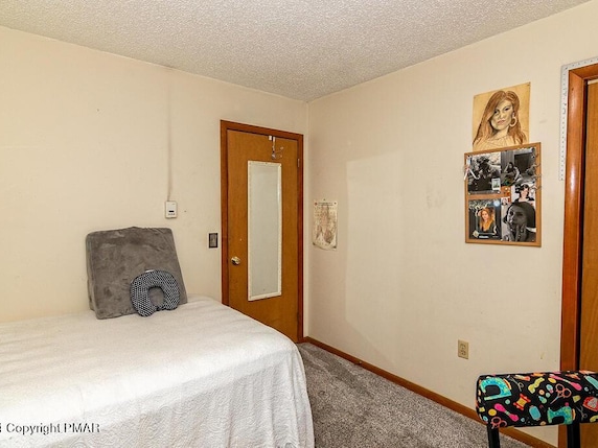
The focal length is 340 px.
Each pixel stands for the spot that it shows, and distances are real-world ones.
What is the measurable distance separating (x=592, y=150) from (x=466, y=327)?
1.26m

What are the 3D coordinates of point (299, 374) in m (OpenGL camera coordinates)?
(0.00, -0.78, -1.77)

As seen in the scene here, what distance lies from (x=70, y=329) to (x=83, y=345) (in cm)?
29

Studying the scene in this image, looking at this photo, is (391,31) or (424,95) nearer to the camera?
(391,31)

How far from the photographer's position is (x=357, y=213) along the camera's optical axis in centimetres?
298

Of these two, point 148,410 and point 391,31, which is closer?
point 148,410

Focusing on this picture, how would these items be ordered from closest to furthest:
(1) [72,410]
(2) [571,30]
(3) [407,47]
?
(1) [72,410] < (2) [571,30] < (3) [407,47]

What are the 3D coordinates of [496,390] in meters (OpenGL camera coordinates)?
(0.63, -0.53, -1.09)

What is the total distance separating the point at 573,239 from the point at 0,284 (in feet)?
10.6

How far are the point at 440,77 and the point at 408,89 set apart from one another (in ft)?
0.84

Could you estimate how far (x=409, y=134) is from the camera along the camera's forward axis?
8.41ft

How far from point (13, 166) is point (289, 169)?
2068 mm

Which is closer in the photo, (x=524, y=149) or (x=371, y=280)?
(x=524, y=149)

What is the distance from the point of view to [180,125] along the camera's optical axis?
264 centimetres

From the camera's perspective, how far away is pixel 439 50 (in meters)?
2.29

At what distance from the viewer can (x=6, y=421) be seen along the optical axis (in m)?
1.13

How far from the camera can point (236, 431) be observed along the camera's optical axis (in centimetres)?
158

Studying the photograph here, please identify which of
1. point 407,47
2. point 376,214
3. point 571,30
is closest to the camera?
point 571,30

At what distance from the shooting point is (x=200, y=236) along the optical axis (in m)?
2.77

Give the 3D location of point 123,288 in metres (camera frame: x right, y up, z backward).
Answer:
(-1.13, -0.42, -2.18)

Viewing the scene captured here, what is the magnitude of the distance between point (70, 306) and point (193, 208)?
3.51ft

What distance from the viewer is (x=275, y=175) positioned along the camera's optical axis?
3196 millimetres

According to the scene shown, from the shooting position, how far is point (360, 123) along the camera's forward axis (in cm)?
293
